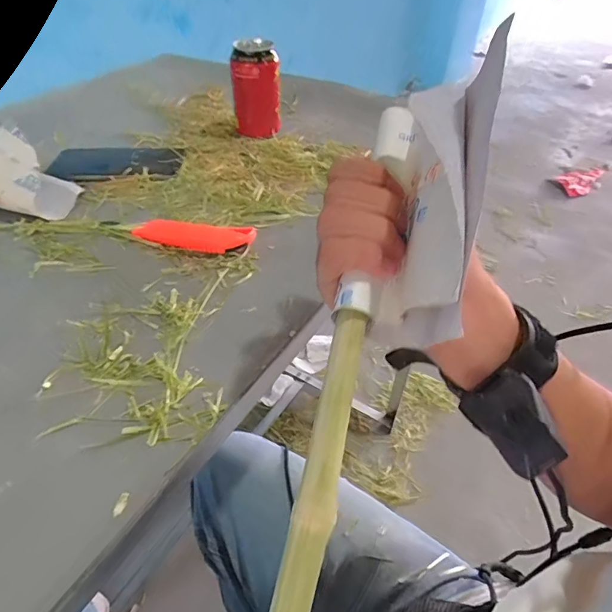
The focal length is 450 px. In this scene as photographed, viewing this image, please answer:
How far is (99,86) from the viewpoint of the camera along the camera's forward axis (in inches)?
25.63

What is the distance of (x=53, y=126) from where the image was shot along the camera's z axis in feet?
2.049

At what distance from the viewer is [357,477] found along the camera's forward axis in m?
1.123

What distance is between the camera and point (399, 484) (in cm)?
109.6

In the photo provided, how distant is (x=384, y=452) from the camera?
1.177m

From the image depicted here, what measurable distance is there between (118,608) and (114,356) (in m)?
0.807

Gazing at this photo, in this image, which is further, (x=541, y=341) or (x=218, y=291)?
(x=218, y=291)

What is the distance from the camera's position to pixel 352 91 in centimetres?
71.3

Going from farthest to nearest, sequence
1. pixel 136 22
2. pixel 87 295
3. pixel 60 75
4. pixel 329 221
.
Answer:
pixel 60 75
pixel 136 22
pixel 87 295
pixel 329 221

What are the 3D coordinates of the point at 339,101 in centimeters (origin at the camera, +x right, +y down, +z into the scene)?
(5.3, -32.0, 70.2)

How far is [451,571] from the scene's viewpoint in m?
0.469

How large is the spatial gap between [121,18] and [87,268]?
67.41 inches

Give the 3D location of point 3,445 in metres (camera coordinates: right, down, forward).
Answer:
(-0.192, 0.088, 0.282)

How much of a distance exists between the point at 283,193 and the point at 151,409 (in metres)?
0.293

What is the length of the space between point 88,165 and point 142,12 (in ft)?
4.738

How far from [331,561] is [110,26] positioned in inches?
77.81

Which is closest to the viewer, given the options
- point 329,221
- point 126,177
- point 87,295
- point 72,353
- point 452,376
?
point 329,221

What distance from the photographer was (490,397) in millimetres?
237

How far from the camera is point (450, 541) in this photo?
88.0cm

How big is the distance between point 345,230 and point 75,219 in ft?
1.144

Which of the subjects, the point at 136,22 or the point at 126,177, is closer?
the point at 126,177

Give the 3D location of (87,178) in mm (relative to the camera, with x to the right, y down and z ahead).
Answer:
(-257, -150, 524)

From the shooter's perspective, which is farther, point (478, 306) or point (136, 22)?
point (136, 22)
